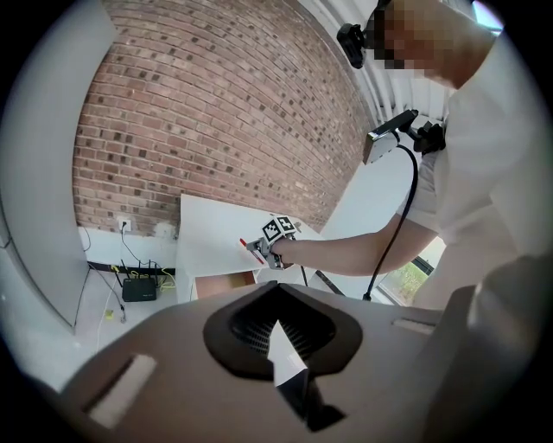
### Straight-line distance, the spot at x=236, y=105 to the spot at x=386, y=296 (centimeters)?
approx. 284.8 cm

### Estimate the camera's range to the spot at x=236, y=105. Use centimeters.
approx. 63.5 cm

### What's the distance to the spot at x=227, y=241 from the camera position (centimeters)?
approx. 55.4 cm

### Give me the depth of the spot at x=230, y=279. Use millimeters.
approx. 621 mm

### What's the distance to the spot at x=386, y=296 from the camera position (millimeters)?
approx. 1474 mm

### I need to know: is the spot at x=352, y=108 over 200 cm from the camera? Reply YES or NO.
NO

